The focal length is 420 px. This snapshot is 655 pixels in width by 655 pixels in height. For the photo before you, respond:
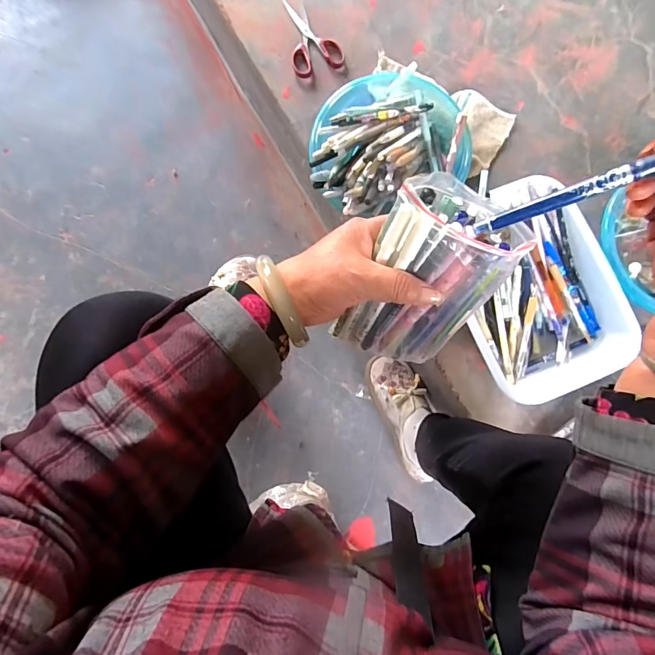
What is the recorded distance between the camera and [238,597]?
9.05 inches

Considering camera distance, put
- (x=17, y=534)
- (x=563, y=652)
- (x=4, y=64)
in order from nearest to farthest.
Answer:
1. (x=17, y=534)
2. (x=563, y=652)
3. (x=4, y=64)

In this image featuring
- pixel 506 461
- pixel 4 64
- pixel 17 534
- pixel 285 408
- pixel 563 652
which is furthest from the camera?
pixel 4 64

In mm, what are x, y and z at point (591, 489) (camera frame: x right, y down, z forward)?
(177, 108, 275)

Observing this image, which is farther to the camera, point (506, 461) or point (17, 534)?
point (506, 461)

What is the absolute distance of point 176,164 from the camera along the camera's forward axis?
852 millimetres

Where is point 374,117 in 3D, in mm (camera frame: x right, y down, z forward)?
(67, -295, 589)

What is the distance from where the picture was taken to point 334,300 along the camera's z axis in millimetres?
292

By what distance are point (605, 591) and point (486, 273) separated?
0.694 feet

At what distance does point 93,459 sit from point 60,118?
34.65 inches

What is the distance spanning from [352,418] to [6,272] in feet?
2.32

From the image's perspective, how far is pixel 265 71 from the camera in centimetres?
68.8

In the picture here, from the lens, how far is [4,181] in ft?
2.72

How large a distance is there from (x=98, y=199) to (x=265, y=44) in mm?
431

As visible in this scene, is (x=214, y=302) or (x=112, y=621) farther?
(x=214, y=302)

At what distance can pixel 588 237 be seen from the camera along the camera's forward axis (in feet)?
1.93

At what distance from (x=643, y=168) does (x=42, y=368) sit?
0.43m

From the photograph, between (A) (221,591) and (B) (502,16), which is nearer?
(A) (221,591)

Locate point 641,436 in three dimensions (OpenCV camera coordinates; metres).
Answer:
(0.191, 0.066, 0.250)

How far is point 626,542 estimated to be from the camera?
9.90 inches

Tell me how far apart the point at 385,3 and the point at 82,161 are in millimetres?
642

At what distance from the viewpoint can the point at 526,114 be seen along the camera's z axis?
27.02 inches

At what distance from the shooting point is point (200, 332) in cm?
28.4
